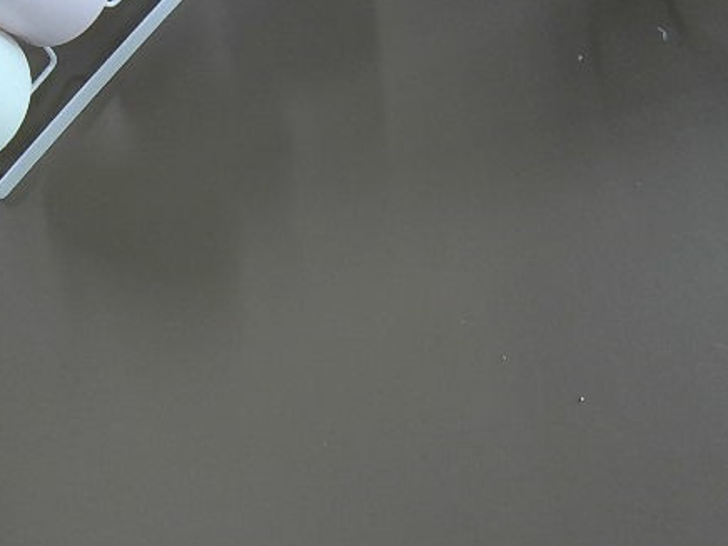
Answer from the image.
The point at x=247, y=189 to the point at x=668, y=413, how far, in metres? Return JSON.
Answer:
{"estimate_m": 0.245}
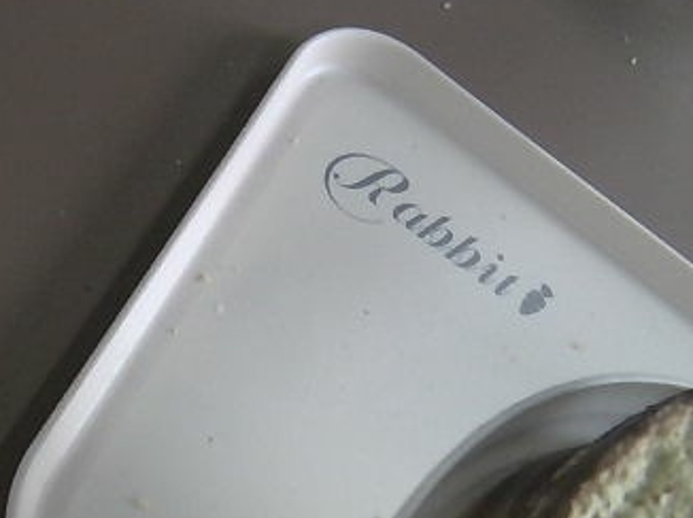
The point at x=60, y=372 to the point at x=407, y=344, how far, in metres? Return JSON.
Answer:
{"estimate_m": 0.108}
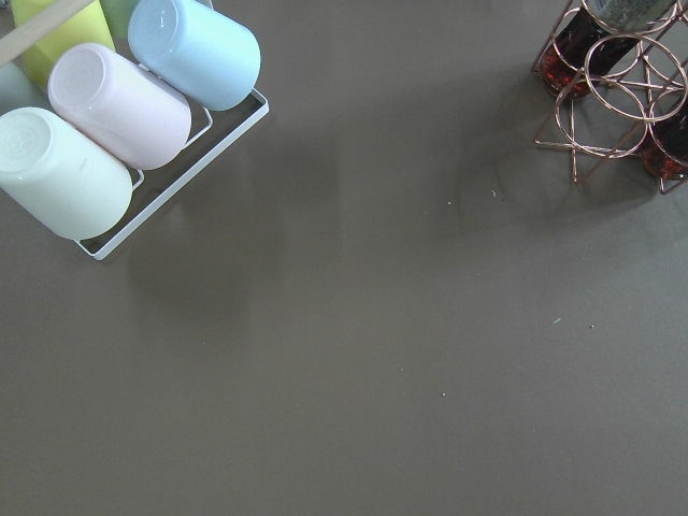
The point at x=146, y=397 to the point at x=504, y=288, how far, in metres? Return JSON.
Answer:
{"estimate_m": 0.335}
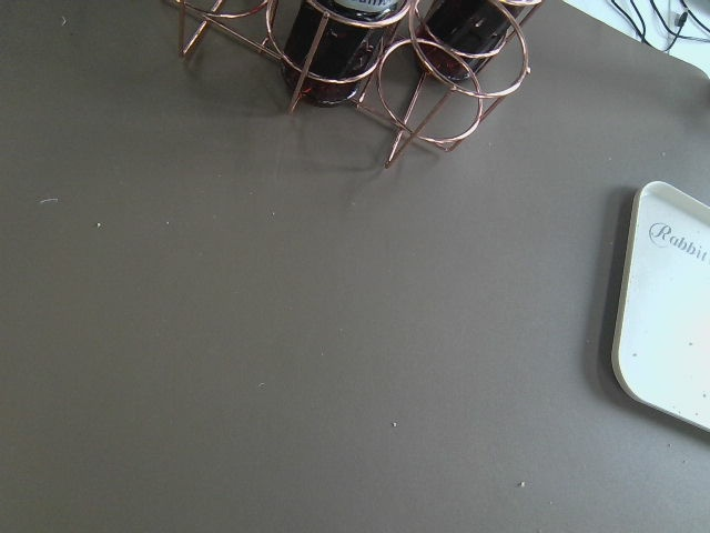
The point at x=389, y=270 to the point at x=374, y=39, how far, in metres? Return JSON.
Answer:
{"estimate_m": 0.165}
